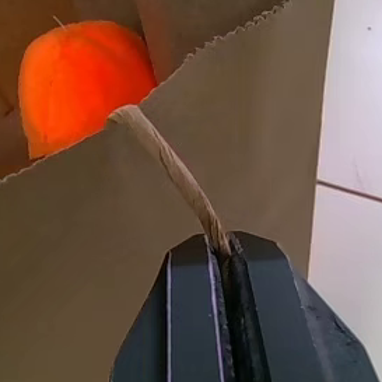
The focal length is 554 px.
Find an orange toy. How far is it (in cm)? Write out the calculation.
Pixel: (84, 77)
Opposite edges: (19, 103), (144, 45)
Size in the image = sqrt((144 - 19)^2 + (103 - 45)^2) = 138 px
Real size ≈ 5.0 cm
Depth = focal length * real size / size in the image = 554 * 5.0 / 138 = 20.1 cm
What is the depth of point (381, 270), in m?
0.23
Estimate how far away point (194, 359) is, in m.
0.07
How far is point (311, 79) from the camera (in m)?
0.13
